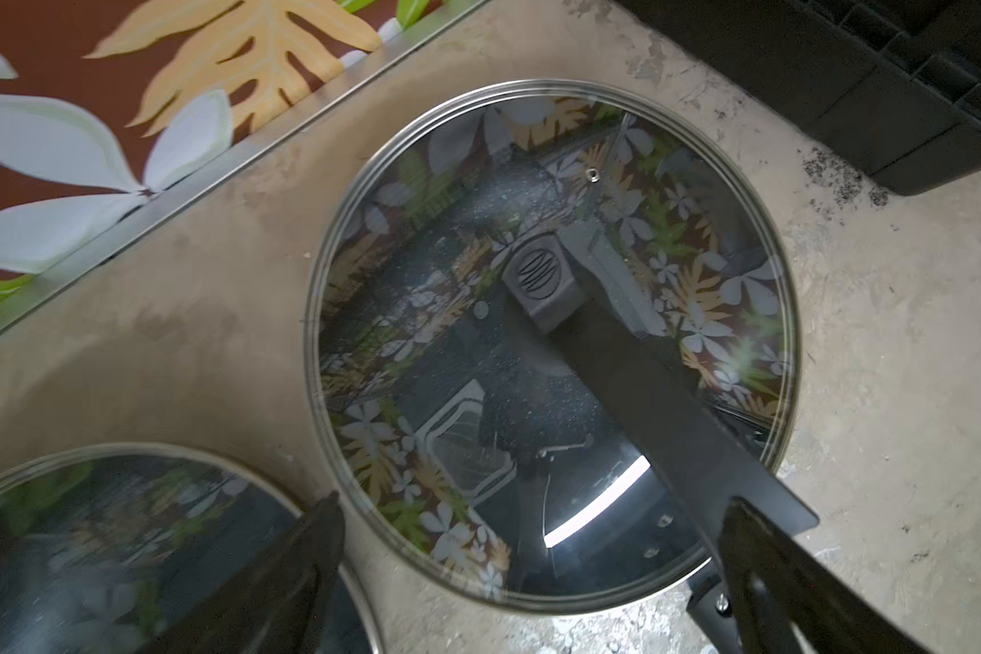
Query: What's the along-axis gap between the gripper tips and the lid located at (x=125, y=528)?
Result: 4.8 inches forward.
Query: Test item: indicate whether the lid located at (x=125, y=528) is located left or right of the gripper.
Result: Going by the photo, left.
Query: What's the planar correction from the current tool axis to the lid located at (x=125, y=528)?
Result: It's 12.0 inches left and 7.1 inches down in the gripper's frame.
